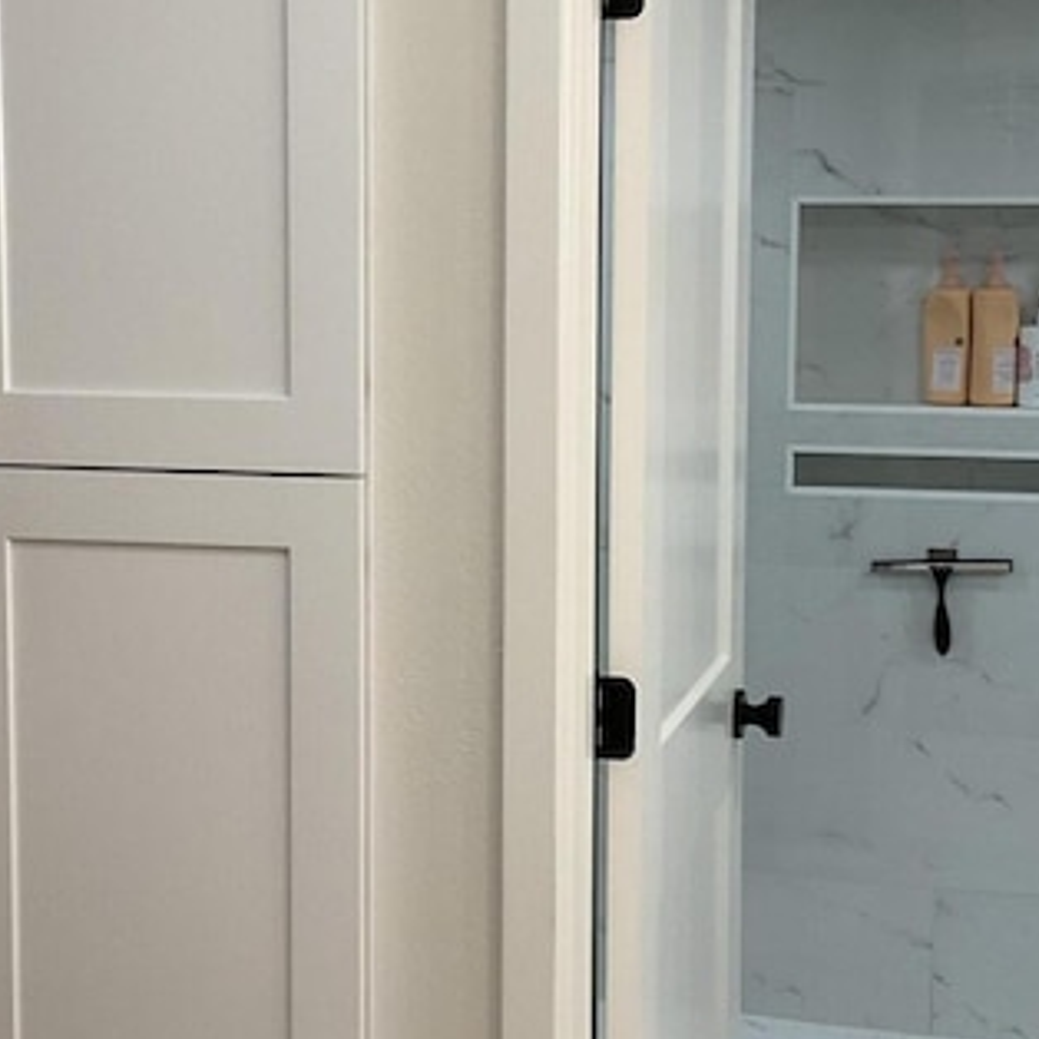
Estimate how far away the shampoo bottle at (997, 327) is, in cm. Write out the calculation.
Edges: (997, 265), (992, 407)
True span ≈ 27.4 cm
Span in pixels = √((997 − 992)² + (407 − 265)²) = 142 px
Focal length ≈ 2350 px
Distance = focal length × true span / span in pixels = 2350 × 27.4 / 142 = 453.5 cm
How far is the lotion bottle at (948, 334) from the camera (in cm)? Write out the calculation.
Edges: (948, 262), (944, 406)
True span ≈ 27.9 cm
Span in pixels = √((948 − 944)² + (406 − 262)²) = 144 px
Distance = focal length × true span / span in pixels = 2350 × 27.9 / 144 = 455.3 cm
